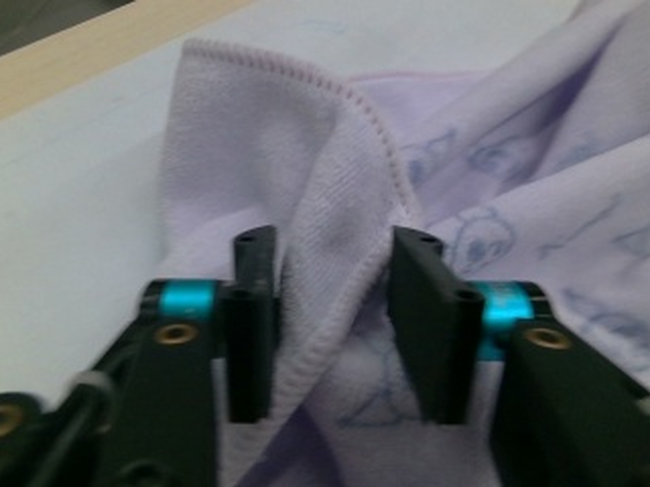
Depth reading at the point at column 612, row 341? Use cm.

11.3 cm

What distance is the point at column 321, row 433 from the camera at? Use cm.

9.5 cm

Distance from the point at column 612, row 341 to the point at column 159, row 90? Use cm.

17.8 cm

